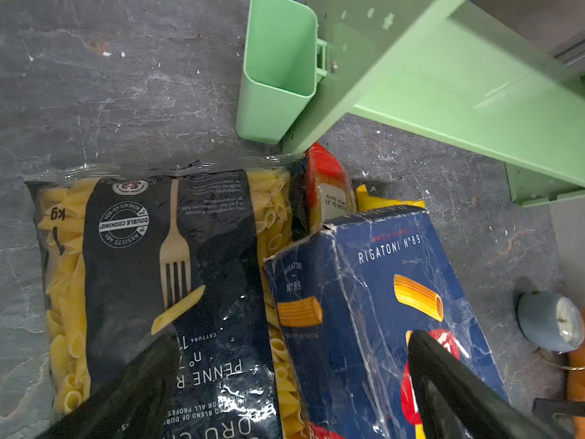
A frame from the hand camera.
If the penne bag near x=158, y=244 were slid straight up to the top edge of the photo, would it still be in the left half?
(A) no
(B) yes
B
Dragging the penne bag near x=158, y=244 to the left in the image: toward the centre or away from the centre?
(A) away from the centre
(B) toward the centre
A
